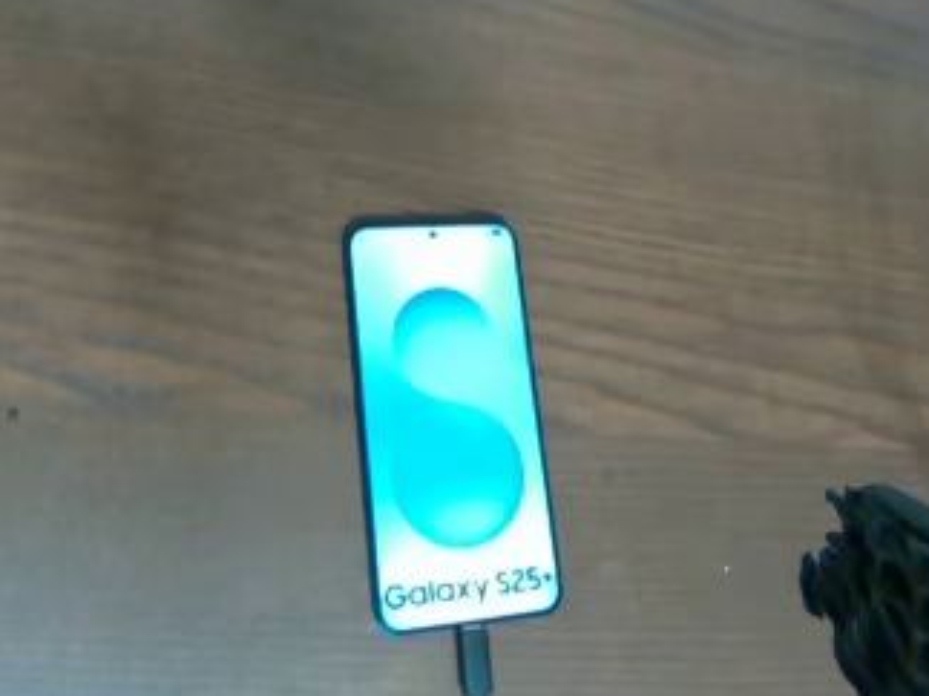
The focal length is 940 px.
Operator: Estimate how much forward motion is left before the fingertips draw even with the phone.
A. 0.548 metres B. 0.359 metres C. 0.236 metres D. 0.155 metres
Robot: C
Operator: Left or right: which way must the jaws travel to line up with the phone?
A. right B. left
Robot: A
